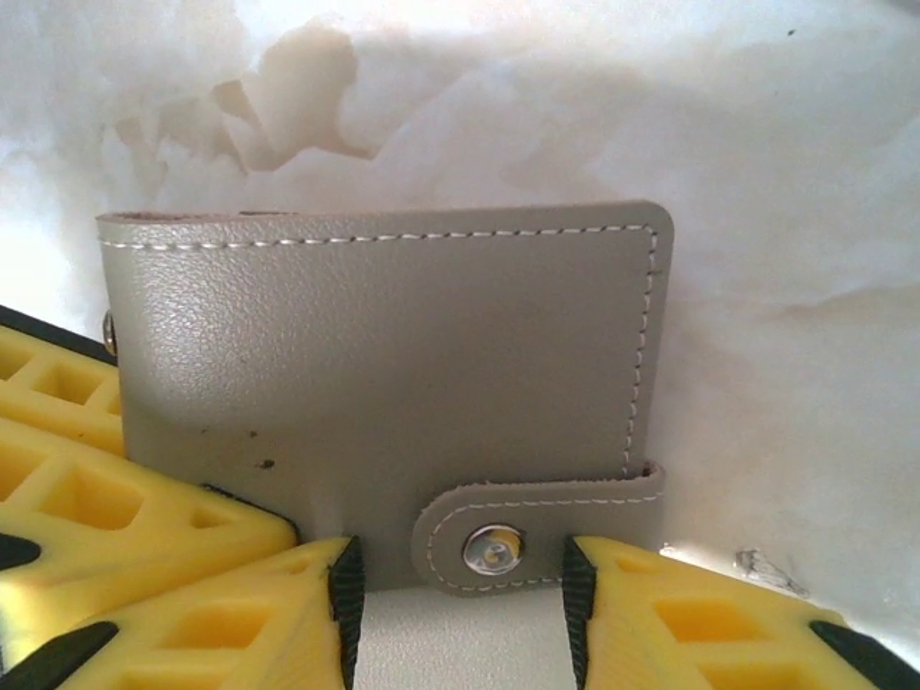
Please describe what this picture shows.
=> A greyish-tan wallet-like item with pale stitching and a snap strap lies on a crumpled, pale surface, with yellow and black gripper fingers in the foreground.
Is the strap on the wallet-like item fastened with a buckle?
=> No, with a round metal snap.
From this photo, how wide is the object seen at column 390, row 358 in cm? A rough figure will do. Just the number.
=> 8
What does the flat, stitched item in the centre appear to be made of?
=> It appears to be made of leather or a leather-like material.
